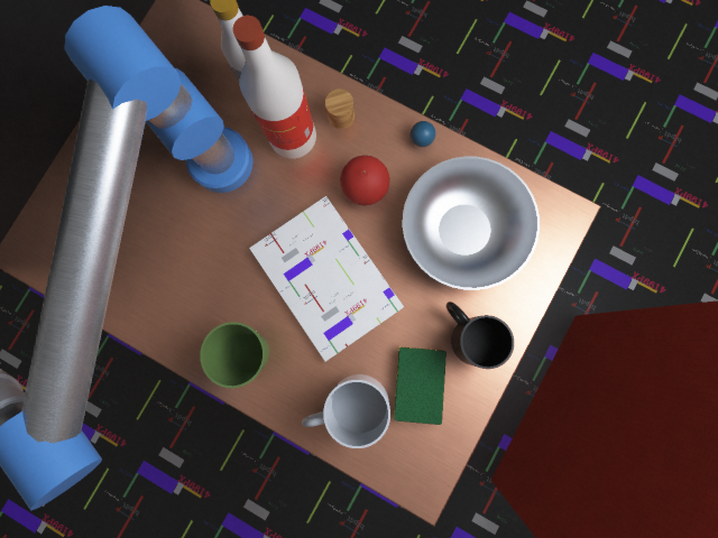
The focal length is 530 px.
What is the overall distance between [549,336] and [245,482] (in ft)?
3.397

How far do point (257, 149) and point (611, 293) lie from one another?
1.270 meters

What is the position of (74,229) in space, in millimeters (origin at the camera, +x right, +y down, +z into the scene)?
(-277, -39, 517)

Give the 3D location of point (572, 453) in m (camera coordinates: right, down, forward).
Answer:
(0.476, 0.411, 1.183)

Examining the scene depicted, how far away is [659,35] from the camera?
175.3cm

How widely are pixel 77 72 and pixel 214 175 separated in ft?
0.868

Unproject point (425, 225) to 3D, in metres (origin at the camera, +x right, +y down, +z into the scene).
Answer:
(0.103, -0.067, 0.819)

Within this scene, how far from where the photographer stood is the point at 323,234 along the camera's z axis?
0.821 meters

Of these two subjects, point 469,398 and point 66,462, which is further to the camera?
point 469,398

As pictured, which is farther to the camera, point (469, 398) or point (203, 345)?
point (469, 398)

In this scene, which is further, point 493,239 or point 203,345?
point 493,239

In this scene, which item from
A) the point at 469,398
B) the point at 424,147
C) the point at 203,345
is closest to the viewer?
the point at 203,345

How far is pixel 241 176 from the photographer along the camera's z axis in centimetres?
82.0

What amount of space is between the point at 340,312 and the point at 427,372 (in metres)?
0.158

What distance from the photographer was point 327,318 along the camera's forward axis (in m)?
0.804

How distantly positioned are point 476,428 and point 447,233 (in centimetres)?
29.6

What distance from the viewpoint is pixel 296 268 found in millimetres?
815

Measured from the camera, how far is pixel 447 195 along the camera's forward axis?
2.706ft

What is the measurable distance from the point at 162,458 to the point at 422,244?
4.120 ft

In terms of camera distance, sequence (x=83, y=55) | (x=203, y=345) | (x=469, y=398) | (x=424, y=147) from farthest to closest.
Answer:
(x=424, y=147) > (x=469, y=398) > (x=203, y=345) > (x=83, y=55)

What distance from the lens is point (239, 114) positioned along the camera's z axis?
863mm

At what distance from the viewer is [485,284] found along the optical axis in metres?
0.772

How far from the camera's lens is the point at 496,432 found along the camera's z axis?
1614 mm
